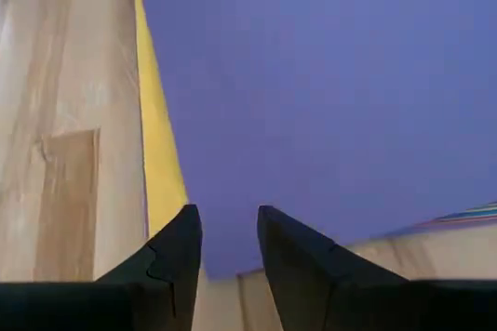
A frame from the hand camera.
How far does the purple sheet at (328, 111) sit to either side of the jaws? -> right 0.05 m
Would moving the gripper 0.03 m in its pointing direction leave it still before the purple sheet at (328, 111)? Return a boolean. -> true
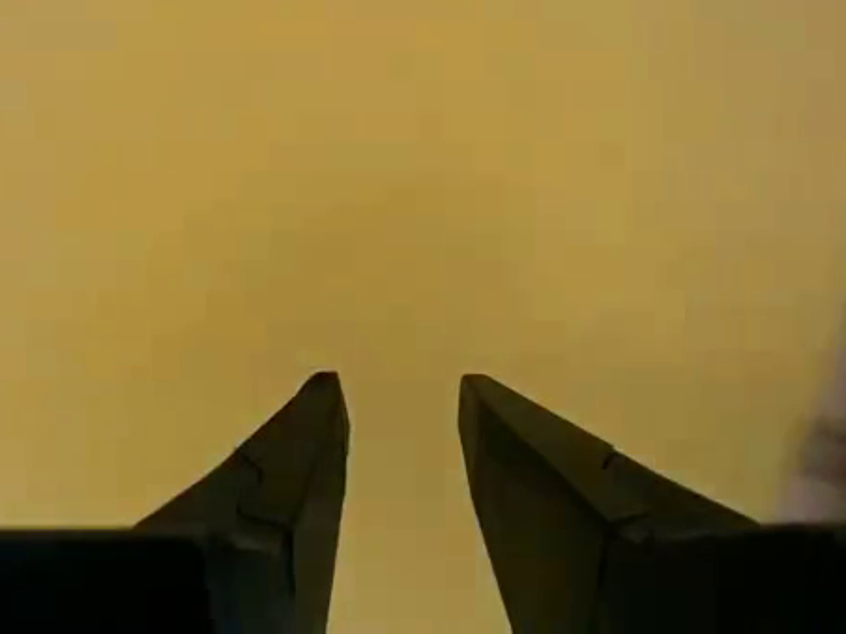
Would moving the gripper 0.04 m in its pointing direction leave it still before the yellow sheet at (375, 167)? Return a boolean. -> true
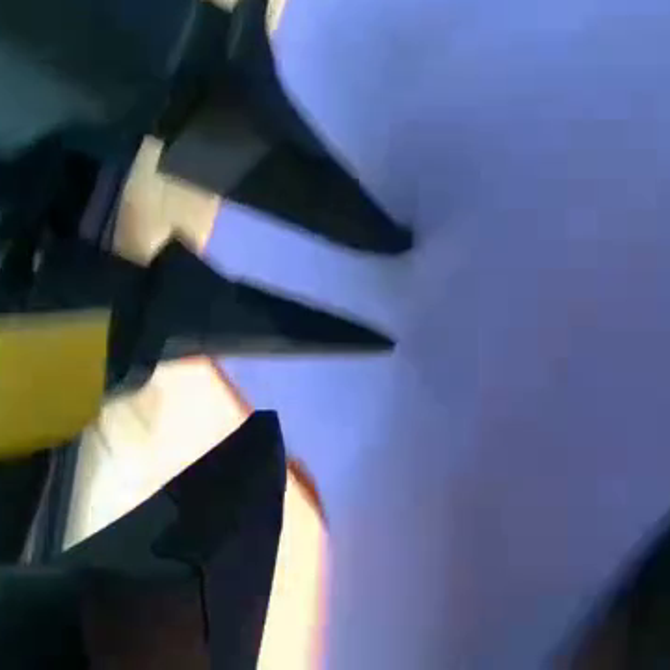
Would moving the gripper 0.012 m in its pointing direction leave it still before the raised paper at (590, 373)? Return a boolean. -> true
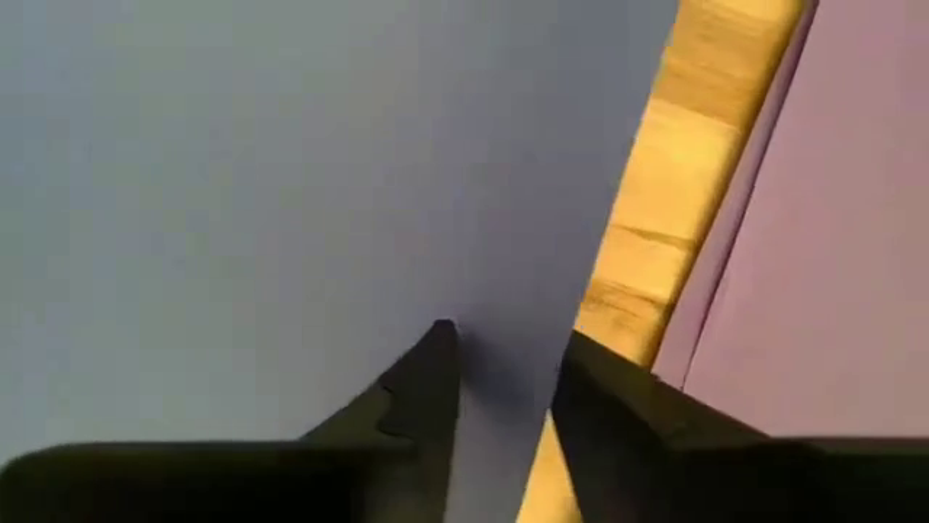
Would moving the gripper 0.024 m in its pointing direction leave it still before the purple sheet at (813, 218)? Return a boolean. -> true
